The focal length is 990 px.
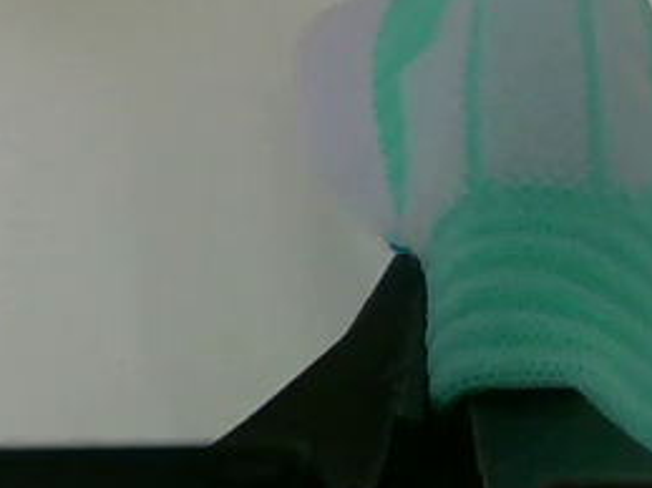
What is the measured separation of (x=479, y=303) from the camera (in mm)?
116

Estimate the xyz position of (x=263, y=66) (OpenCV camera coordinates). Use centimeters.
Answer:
(-2.1, -6.1, 33.8)

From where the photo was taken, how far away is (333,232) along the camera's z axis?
12.65 inches

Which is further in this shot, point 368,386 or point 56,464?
point 368,386

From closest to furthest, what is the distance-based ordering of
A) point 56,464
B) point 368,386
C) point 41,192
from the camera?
point 56,464
point 368,386
point 41,192

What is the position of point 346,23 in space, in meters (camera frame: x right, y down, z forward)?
(0.007, -0.076, 0.334)

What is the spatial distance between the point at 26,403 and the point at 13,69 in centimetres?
11.5

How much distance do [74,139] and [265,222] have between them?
0.242 feet

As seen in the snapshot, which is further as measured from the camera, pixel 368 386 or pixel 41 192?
pixel 41 192

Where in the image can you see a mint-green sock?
[582,232]

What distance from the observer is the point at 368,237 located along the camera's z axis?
31.9cm

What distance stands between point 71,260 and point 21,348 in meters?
0.03

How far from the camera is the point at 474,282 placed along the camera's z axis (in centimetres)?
11.7

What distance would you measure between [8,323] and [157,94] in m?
0.09

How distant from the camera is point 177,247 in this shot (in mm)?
329

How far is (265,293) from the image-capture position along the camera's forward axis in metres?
0.32

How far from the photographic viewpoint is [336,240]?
321 millimetres

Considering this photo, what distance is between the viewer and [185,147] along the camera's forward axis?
1.102 ft
